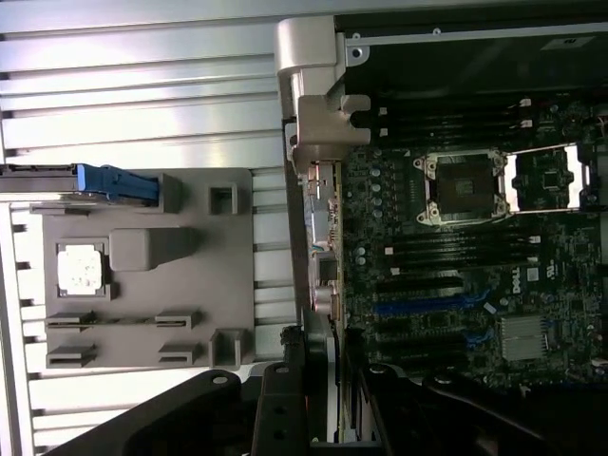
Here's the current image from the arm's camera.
(1) What's the 3D distance the spot at pixel 198,167 to the spot at pixel 152,243? No need to be exact.
Solution: About 16 cm.
(2) Which object has the greater depth, the spot at pixel 198,167 or the spot at pixel 152,243?
Solution: The spot at pixel 198,167.
(3) The spot at pixel 135,279 and the spot at pixel 554,372: distance? No need to be exact.
Solution: About 45 cm.
(4) Depth to the spot at pixel 588,224, please. No need to be exact.
Solution: About 38 cm.
